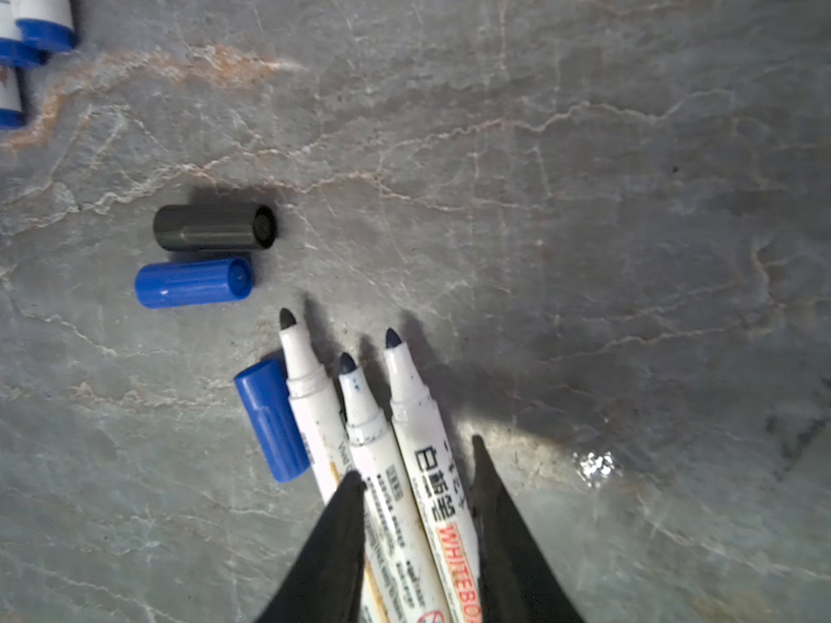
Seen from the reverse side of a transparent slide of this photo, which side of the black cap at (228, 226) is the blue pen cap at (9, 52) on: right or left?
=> Right
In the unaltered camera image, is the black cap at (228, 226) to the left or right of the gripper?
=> Left
